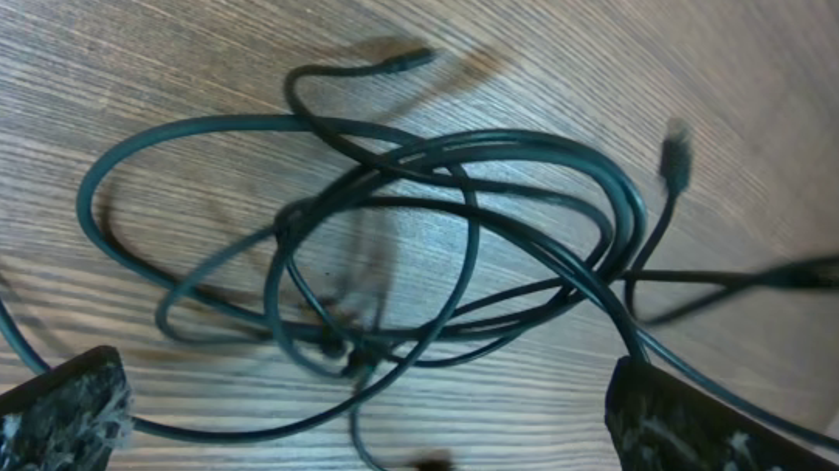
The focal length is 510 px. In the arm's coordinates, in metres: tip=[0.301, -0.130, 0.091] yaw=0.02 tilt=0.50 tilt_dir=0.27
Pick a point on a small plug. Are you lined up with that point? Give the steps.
Small plug: pixel (676, 144)
Where the gripper would land: (235, 206)
Gap right in the image ≈ 0.261 m
Gap up in the image ≈ -0.002 m
Image right, in the arm's axes = (cos(yaw), sin(yaw)) = (cos(0.02), sin(0.02)) = (1.000, 0.020)
Image up, in the arm's axes = (-sin(yaw), cos(yaw)) = (-0.020, 1.000)
Move = gap right × image right + gap up × image up = 0.261 × (1.000, 0.020) + (-0.002) × (-0.020, 1.000) = (0.261, 0.003) m
Goal = tip + move = (0.301, -0.130) + (0.261, 0.003) = (0.562, -0.127) m
Distance to move = √(0.261² + 0.003²) = 0.261 m
Lined up (within 0.02 m)? 0.261 ≥ 0.02, so no
